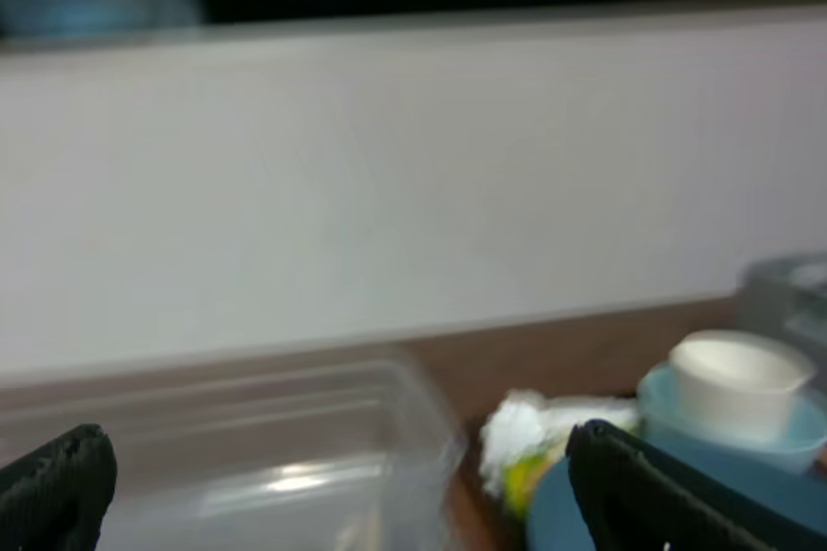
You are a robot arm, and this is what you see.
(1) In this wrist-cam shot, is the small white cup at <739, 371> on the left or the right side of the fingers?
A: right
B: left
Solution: A
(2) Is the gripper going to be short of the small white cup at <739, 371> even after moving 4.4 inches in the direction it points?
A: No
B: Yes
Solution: B
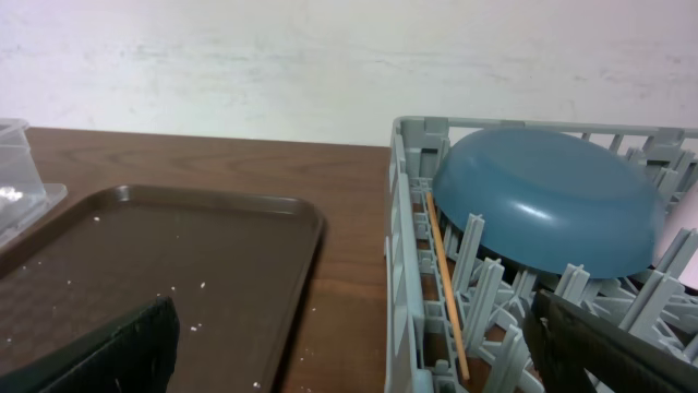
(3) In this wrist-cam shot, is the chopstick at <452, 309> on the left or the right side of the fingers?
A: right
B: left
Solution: A
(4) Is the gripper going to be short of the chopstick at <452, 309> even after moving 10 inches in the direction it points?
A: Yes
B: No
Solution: B
